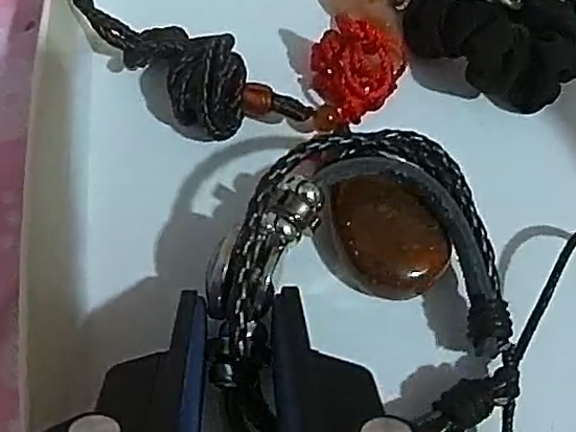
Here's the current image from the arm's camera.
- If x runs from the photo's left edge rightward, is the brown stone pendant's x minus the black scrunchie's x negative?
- yes
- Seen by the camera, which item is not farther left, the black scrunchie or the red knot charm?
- the black scrunchie
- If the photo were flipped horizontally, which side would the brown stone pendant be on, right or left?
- left
